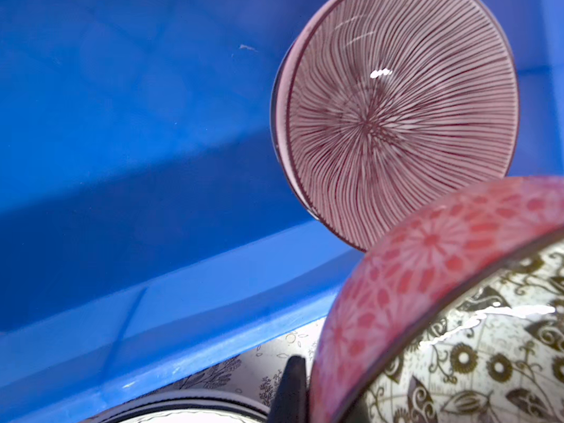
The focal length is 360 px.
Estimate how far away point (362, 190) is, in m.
0.193
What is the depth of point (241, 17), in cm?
23.1
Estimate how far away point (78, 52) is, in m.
0.214
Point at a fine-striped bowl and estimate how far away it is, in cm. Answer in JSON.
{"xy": [398, 113], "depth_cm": 20.0}
